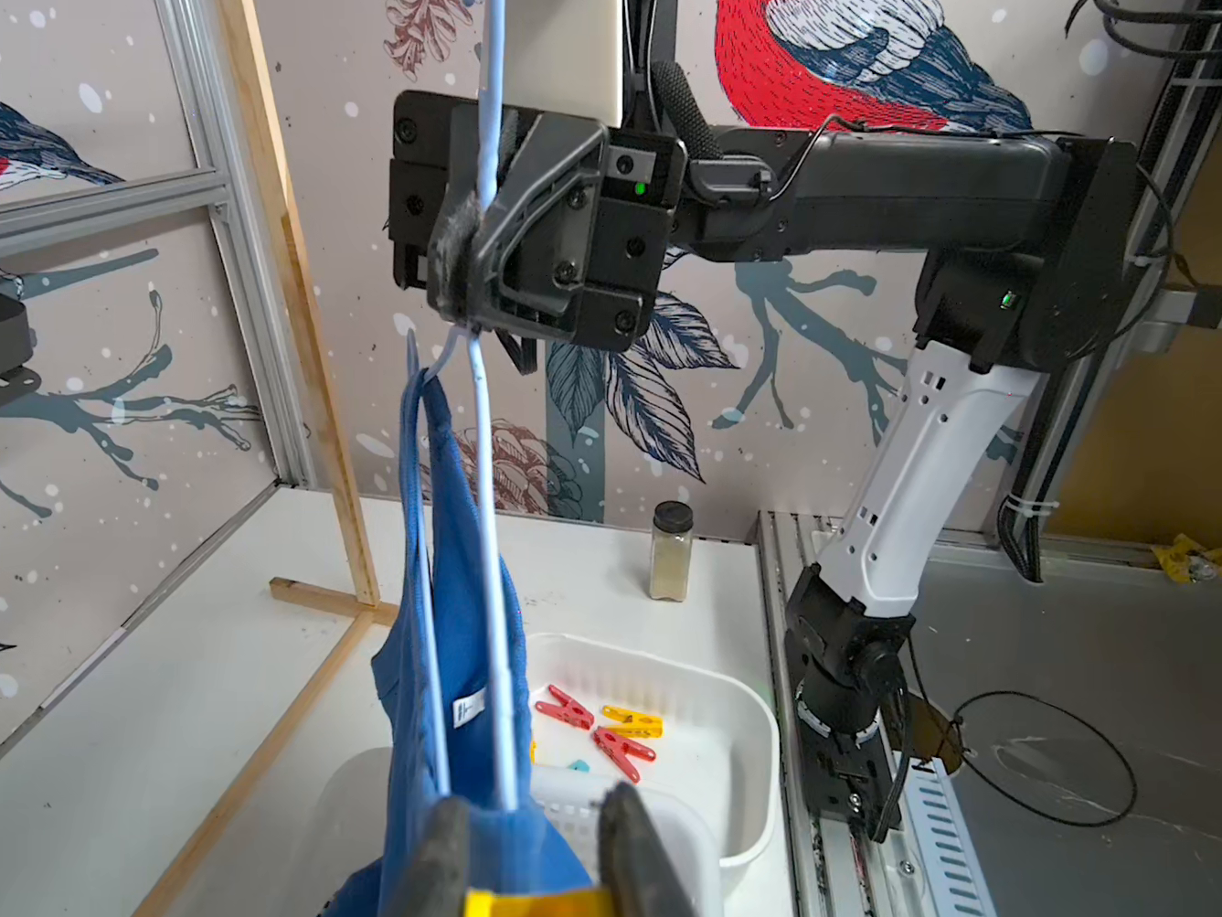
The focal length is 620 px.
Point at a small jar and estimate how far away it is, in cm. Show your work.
Location: (672, 519)
Edges: (667, 600), (674, 501)
Apparent size = √((674 - 667)² + (600 - 501)²) = 99 px
Actual size ≈ 11.1 cm
Depth = focal length · actual size / apparent size = 620 · 11.1 / 99 = 69.5 cm
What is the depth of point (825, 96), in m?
0.62
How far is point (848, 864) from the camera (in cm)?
47.3
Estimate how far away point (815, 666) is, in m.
0.54
